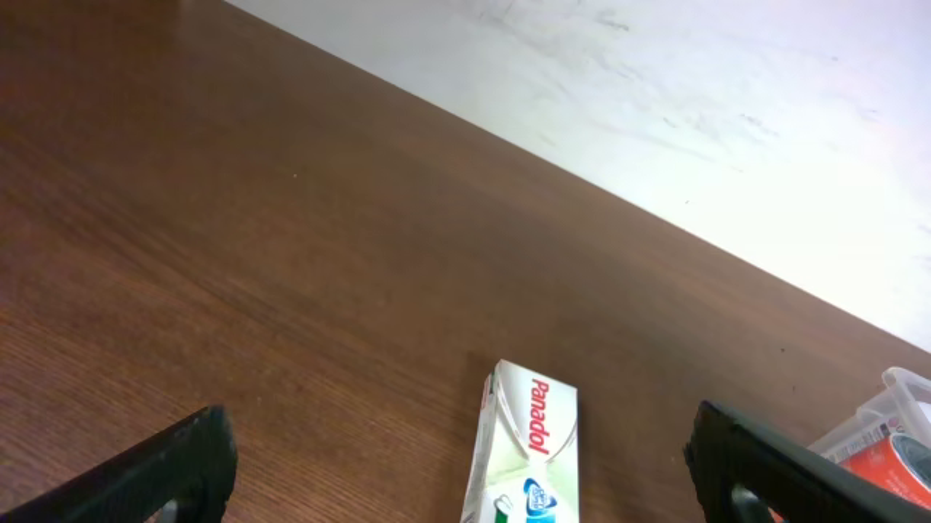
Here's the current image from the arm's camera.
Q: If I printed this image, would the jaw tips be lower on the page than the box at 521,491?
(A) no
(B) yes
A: (A)
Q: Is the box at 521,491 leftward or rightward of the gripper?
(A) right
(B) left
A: (A)
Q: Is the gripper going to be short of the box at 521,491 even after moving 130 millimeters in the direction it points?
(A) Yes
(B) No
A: (B)
